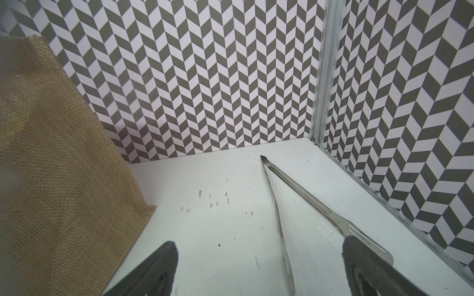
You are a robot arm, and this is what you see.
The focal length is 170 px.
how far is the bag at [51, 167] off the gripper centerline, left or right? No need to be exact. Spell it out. twenty centimetres to the left
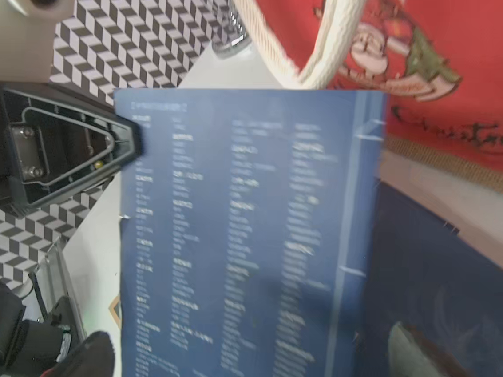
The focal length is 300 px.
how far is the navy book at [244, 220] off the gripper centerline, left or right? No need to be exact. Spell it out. one centimetre to the right
